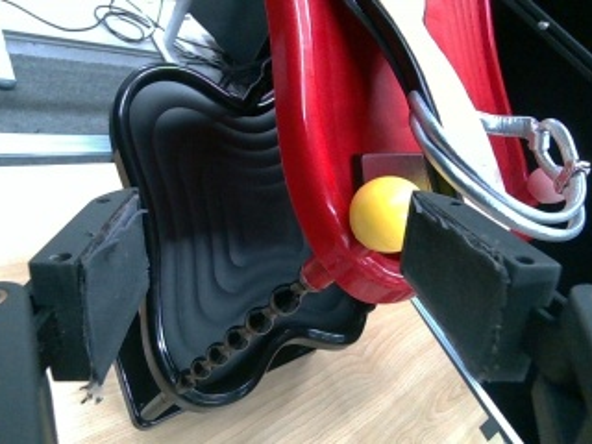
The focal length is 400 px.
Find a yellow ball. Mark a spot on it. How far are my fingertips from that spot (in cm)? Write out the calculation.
Where the fingertips would meet: at (285, 229), depth ≈ 11.2 cm
Yellow ball: at (382, 198), depth ≈ 16.1 cm
Ahead = object depth - fingertip depth = 16.1 - 11.2 = 4.9 cm
Right of the fingertips ≈ 4.3 cm
Down from the fingertips ≈ -1.1 cm
Total distance = √(ahead² + right² + down²) = √(4.9² + 4.3² + (-1.1)²) = 6.6 cm
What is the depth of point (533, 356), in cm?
7.2
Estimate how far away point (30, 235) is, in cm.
44.2
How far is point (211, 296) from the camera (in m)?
0.370
